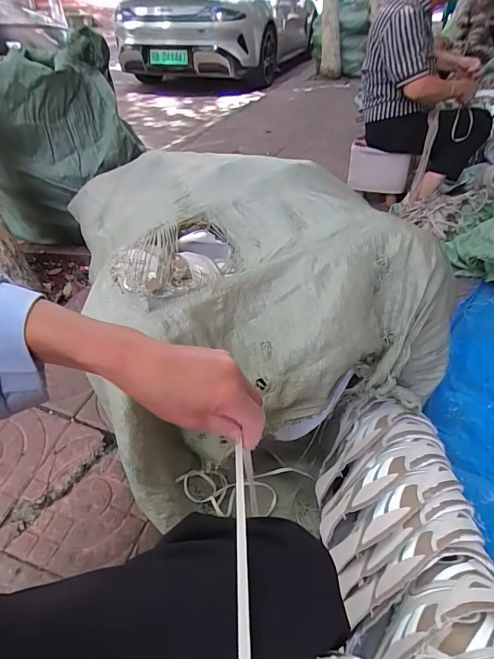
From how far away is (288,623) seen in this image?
0.285 m

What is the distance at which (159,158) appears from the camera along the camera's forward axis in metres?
0.966

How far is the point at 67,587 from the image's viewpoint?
33.0 cm

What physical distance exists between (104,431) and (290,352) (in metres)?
0.470

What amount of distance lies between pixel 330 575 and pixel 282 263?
0.466 m

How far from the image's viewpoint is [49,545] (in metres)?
0.705

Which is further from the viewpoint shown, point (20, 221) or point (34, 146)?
point (20, 221)

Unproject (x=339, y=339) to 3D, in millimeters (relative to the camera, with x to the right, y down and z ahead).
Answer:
(141, 15, 601)

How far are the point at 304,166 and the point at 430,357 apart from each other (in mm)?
472

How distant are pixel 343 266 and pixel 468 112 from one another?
4.956 feet

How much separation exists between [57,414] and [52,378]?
9.5 cm

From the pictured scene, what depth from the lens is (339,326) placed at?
601 mm

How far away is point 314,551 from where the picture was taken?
1.030ft

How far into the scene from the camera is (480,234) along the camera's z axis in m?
1.283

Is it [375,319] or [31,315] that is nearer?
[31,315]

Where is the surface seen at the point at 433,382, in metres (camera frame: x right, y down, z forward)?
(0.371, 0.105, 0.785)

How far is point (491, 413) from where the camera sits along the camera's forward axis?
83.2cm

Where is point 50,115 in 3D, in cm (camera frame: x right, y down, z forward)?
(-58.3, -63.7, 120.4)

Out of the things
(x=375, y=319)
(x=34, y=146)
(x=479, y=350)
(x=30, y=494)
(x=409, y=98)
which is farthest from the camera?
(x=409, y=98)

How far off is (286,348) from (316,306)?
8.0 cm

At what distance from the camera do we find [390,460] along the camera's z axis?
2.043 ft

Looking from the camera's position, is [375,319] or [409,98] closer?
[375,319]

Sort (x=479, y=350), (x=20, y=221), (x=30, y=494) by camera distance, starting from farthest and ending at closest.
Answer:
(x=20, y=221)
(x=479, y=350)
(x=30, y=494)
